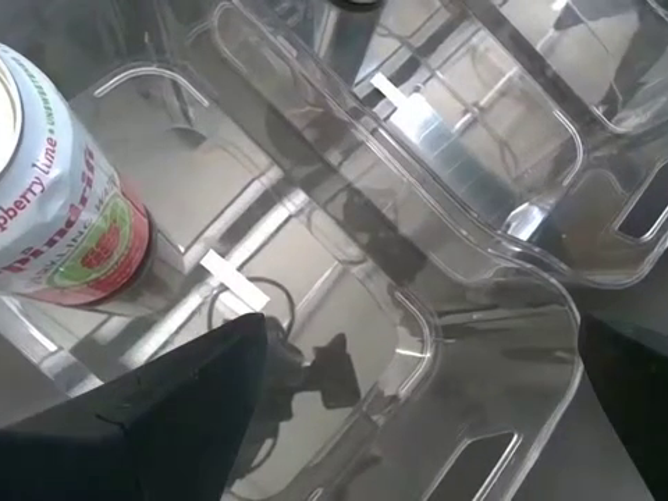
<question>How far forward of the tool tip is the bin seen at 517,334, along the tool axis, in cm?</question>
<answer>7.5 cm</answer>
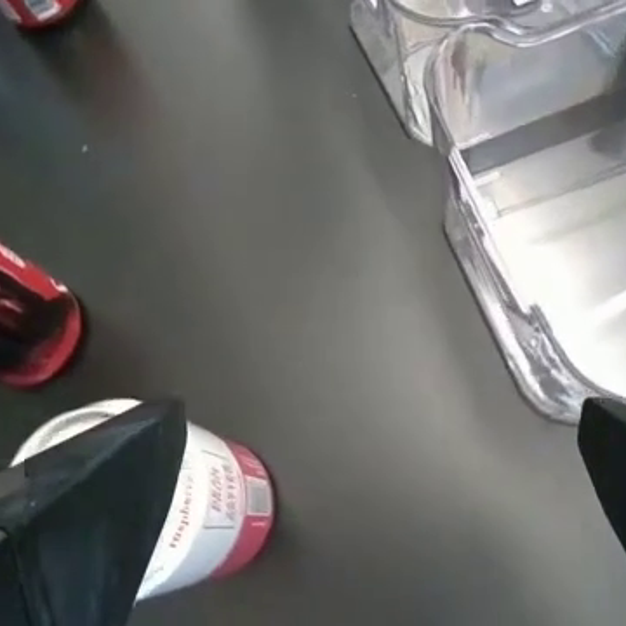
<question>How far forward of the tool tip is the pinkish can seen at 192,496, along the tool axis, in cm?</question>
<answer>5.3 cm</answer>
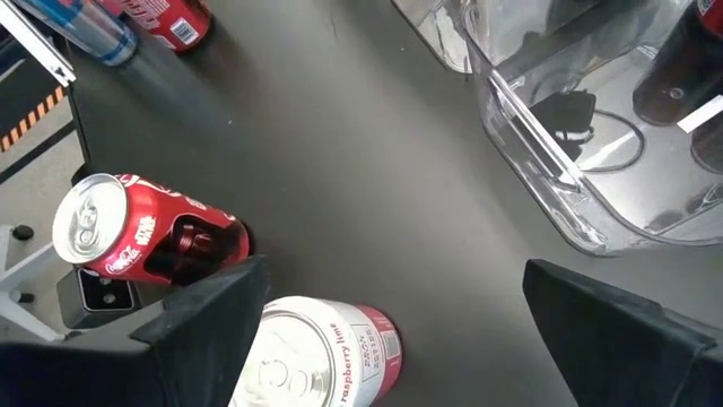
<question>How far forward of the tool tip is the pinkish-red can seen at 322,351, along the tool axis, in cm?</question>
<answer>2.9 cm</answer>
